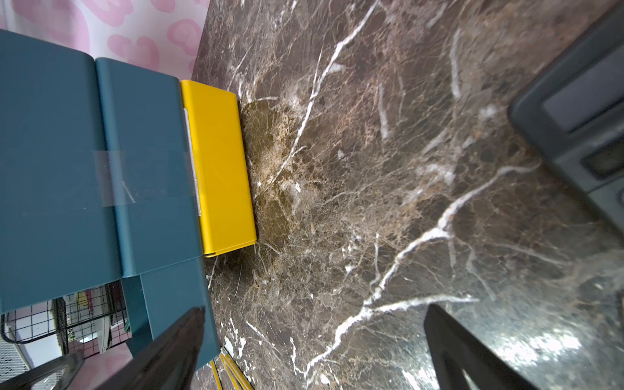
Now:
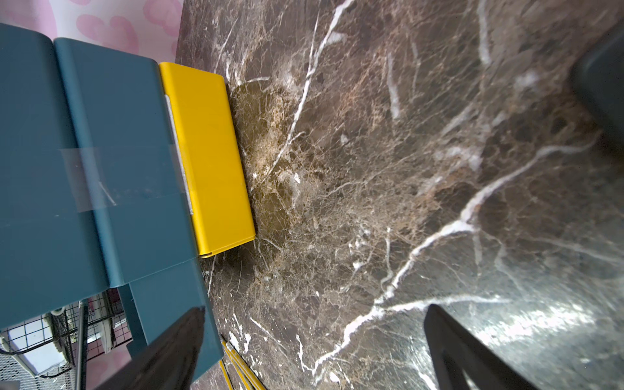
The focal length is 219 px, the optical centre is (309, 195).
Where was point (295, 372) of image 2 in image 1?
[287, 376]
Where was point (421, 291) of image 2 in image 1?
[405, 292]
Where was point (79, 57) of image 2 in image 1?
[115, 74]
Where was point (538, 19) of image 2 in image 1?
[495, 65]
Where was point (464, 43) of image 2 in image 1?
[439, 79]
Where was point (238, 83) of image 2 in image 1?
[248, 100]
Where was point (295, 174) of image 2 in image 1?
[296, 183]
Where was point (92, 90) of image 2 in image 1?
[123, 102]
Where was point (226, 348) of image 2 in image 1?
[220, 353]
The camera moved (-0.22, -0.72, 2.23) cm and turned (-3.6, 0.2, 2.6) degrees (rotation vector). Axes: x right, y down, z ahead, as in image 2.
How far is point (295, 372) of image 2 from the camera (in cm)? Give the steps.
Same point in image 1: (287, 376)
Lens distortion: small, but non-square pixels can throw off triangulation
Estimated depth ~ 28.9 cm
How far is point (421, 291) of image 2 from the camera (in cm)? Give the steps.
Same point in image 1: (405, 292)
Lens distortion: small
With the camera's turn undone = (405, 292) rotated by (3.6, -0.2, -2.6) degrees = (406, 272)
Shift in y = 272 - 291 = -19 px
Pixels from centre = 272 - 195 = 77 px
Depth = (focal length * move down - pixels from centre * move ahead) / shift = (219 * (-0.72) - 77 * 2.23) / (-19) = (-157.68 - 171.71) / (-19) = -329.39 / (-19) = 17.3 cm
